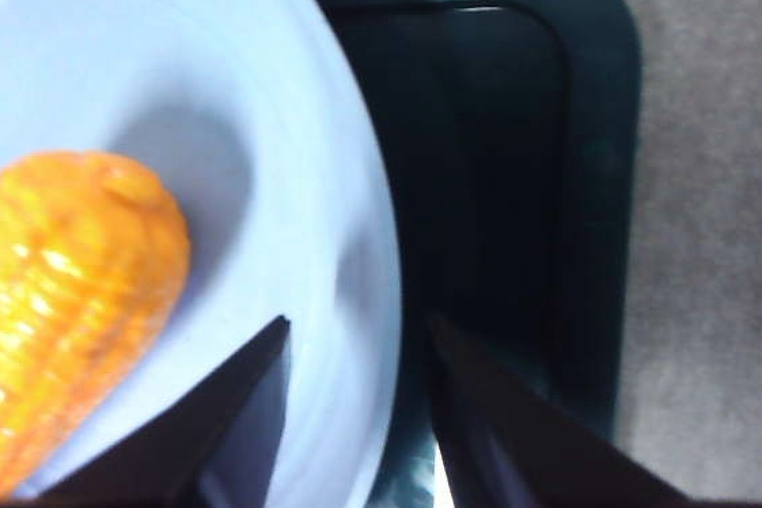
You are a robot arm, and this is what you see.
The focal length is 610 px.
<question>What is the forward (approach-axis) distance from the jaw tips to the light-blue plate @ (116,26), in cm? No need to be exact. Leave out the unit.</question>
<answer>7</answer>
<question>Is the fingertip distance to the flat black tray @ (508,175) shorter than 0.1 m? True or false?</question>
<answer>true</answer>
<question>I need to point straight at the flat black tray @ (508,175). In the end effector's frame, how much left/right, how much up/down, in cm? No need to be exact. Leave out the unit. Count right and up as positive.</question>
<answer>(3, 3)</answer>
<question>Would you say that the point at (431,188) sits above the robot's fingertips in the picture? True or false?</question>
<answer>true</answer>
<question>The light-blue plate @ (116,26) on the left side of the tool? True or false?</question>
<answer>true</answer>
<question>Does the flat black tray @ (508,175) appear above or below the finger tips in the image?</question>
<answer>above</answer>
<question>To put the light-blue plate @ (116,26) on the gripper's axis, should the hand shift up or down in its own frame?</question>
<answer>up</answer>
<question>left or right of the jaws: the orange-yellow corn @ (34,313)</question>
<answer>left</answer>
